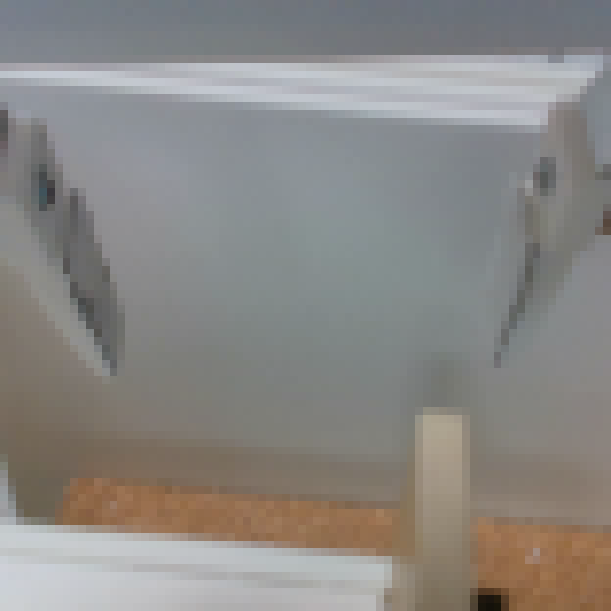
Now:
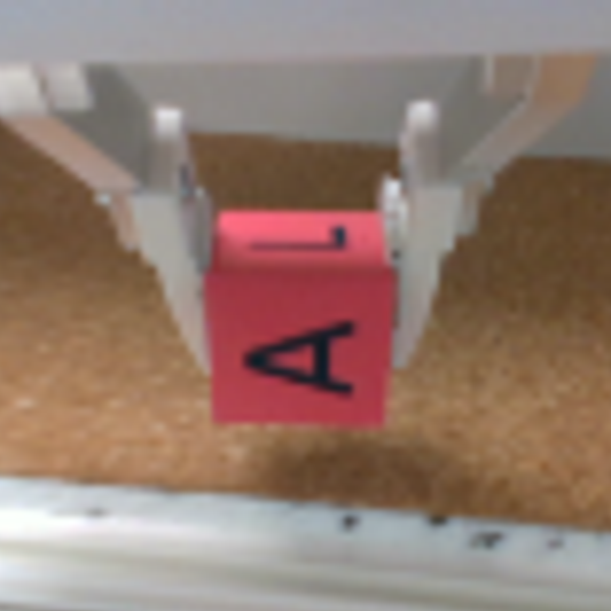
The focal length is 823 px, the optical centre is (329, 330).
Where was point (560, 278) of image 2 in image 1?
out of view
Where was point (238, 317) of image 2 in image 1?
out of view
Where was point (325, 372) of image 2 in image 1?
out of view
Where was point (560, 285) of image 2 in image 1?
out of view
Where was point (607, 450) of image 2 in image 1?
out of view
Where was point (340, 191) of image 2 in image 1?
out of view
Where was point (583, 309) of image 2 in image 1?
out of view
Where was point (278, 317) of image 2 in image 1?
out of view
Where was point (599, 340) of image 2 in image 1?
out of view
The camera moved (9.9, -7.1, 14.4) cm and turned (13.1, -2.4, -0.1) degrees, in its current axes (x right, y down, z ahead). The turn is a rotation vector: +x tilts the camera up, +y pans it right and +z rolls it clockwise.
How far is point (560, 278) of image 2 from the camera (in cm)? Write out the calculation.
Same point in image 1: out of view, so can't triangulate
Depth ≈ 31.6 cm
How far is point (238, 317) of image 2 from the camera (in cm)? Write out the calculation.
Same point in image 1: out of view, so can't triangulate
Depth ≈ 17.6 cm
